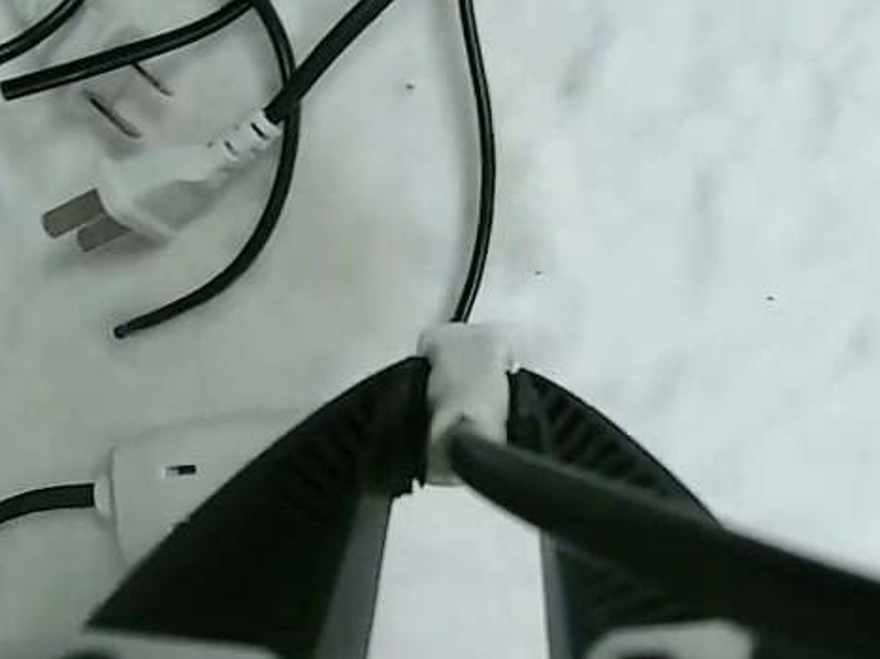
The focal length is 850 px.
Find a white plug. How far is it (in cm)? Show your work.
Position in the image: (464, 358)
Endpoints: (428, 405), (509, 399)
Span in the image = √((509 - 428)² + (405 - 399)²) = 81 px
Physical span ≈ 1.2 cm
Depth = focal length × physical span / span in the image = 850 × 1.2 / 81 = 12.6 cm
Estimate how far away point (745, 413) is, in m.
0.19
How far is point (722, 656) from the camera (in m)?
0.07
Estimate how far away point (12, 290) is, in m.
0.21
